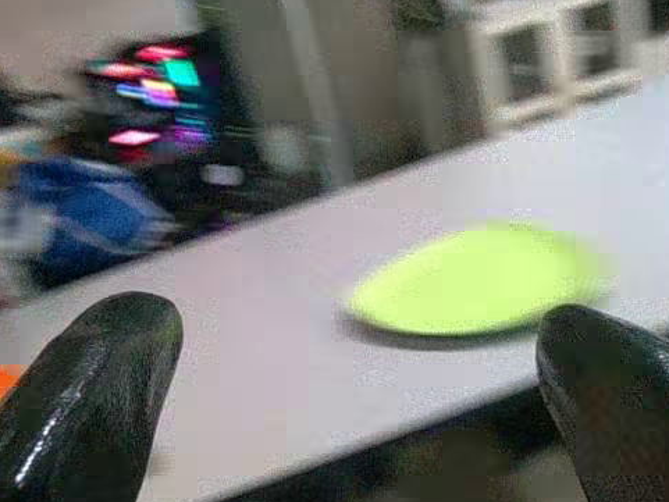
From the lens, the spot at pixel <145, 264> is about 97.4 centimeters away.
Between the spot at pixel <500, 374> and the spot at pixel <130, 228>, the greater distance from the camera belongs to the spot at pixel <130, 228>.
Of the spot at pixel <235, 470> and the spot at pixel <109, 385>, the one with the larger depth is the spot at pixel <235, 470>.
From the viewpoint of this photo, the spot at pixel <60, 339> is 7.5 centimeters away.
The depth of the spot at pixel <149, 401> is 8.6 centimeters.
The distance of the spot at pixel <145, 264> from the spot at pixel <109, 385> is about 95.1 centimeters.
